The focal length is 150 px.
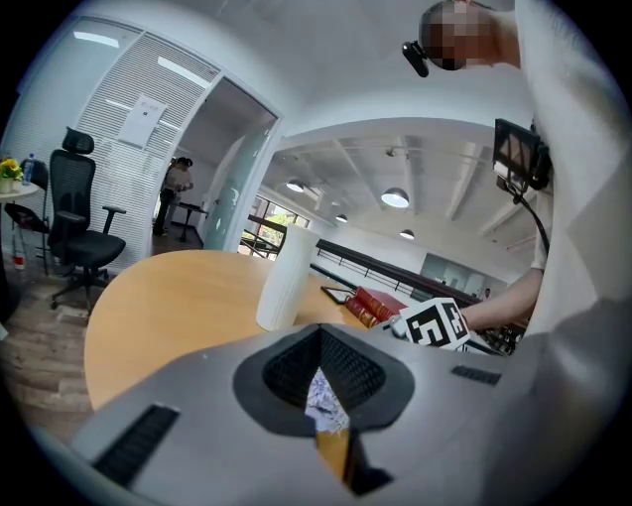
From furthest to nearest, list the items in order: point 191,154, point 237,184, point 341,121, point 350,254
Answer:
point 191,154, point 237,184, point 341,121, point 350,254

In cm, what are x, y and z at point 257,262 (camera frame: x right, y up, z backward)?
(-31.2, -5.0, -76.7)

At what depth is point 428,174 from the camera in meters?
3.02

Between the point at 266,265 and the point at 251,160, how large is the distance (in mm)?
1588

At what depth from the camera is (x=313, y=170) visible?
464.2cm

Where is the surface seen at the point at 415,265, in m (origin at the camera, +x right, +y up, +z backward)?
(3.603, -0.451, -4.867)

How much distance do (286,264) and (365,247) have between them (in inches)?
228.79

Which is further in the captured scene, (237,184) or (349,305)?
(237,184)

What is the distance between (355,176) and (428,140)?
2.39m

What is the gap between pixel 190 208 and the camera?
87.68 inches

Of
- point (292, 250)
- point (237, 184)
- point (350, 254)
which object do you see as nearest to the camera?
point (292, 250)

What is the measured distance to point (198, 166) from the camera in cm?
271.8

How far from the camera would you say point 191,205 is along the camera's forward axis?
7.666 ft

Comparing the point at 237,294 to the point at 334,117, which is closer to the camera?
the point at 237,294

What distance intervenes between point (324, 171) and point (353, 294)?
4.75m

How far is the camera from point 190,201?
2895 mm

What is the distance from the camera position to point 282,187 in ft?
15.85

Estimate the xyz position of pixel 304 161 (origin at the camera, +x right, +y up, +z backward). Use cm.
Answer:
(-36.0, 278.3, -412.1)

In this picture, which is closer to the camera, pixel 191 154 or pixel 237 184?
pixel 237 184

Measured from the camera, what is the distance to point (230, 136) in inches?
114.85

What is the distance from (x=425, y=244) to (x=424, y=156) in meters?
3.30

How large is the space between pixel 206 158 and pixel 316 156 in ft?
9.41

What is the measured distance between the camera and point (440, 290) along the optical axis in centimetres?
65.0
